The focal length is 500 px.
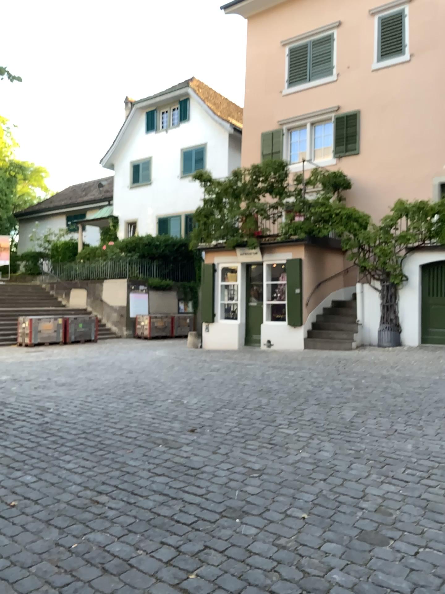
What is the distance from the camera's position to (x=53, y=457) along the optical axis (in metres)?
4.21

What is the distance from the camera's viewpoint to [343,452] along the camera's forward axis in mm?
4266

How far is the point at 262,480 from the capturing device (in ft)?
12.0

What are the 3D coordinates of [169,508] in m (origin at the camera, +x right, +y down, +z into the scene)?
(-0.34, 1.40, 3.19)

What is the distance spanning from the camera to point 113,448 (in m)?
4.43

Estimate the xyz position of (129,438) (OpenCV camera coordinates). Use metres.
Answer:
(-0.87, 1.40, 4.70)

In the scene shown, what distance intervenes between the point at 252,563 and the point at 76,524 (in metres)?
1.13

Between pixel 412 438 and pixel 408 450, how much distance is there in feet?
1.19

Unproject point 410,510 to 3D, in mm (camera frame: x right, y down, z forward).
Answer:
(1200, 1398, 3156)

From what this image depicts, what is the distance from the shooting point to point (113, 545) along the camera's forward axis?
273 cm

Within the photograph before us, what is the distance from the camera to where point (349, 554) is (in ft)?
8.64

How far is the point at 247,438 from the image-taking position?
185 inches

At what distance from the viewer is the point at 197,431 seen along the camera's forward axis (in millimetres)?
4938

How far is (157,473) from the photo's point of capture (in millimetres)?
3811
